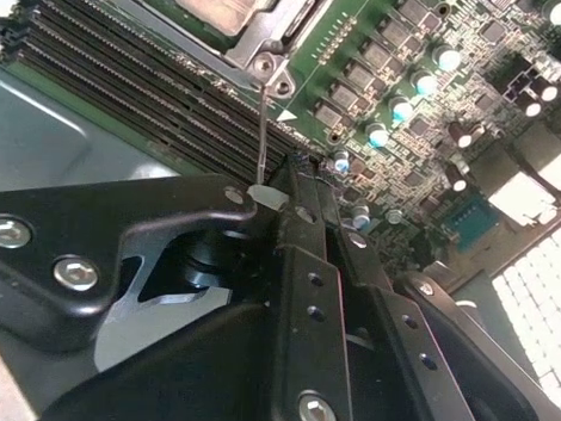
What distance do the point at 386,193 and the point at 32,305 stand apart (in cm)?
18.5

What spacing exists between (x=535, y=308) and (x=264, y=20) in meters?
0.150

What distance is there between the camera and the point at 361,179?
222 millimetres

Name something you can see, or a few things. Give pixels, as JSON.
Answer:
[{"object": "thin silver wire lever", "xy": [261, 127]}]

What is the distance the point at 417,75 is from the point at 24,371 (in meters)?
0.174

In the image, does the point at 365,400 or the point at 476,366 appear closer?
the point at 365,400

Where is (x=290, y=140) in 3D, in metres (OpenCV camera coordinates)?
(0.004, -0.031, 0.211)

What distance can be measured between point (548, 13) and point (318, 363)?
168 millimetres

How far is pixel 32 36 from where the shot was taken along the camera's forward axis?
18.6 cm

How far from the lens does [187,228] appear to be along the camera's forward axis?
0.317 feet

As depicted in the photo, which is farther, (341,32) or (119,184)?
(341,32)

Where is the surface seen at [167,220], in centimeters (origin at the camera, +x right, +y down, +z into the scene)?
(-2.2, 0.2, 9.2)

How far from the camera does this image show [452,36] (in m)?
0.186

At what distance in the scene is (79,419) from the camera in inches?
2.15

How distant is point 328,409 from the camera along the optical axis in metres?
0.064

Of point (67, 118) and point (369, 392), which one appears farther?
point (67, 118)

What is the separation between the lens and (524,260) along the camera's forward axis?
0.197 meters

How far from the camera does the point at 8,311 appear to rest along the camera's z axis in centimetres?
6.5
